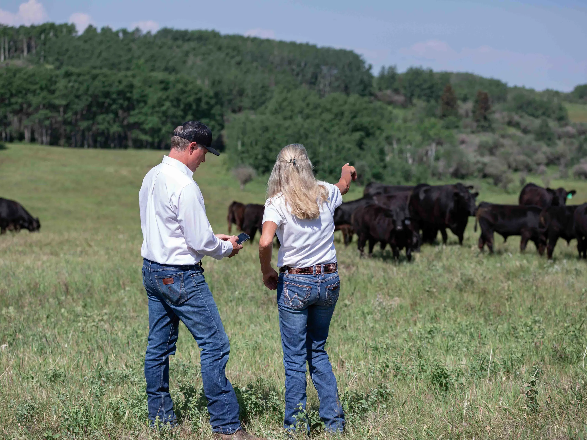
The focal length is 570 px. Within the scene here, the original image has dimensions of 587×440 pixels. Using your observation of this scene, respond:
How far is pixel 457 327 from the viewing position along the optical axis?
7.37 metres

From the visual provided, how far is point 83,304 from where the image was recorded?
30.0 feet

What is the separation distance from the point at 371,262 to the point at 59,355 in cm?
840

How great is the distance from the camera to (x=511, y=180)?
6210 centimetres

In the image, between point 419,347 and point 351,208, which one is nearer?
point 419,347

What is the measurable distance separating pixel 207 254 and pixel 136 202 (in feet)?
149

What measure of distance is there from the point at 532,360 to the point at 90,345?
5.05 metres

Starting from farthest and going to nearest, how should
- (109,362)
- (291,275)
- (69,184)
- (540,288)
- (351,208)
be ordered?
(69,184), (351,208), (540,288), (109,362), (291,275)

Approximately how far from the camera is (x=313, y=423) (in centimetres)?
436

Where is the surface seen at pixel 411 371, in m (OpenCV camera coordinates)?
(1.18, 1.51, 5.66)

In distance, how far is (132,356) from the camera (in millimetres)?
6311

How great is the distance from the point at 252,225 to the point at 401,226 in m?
6.34

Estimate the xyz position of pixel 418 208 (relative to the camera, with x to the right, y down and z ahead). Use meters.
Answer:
(4.16, -0.39, 18.83)

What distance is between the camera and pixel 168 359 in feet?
14.9

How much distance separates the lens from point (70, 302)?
9334 millimetres

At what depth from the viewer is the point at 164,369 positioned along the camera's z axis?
177 inches

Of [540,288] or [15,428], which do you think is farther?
[540,288]

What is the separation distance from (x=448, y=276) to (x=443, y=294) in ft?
5.75

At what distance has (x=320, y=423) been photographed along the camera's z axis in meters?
4.55

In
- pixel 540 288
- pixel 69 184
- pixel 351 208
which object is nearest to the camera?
pixel 540 288

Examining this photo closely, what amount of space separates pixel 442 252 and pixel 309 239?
1181cm

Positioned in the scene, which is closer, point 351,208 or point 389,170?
point 351,208

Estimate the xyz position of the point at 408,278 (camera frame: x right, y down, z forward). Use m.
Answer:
(2.22, 1.13, 10.95)
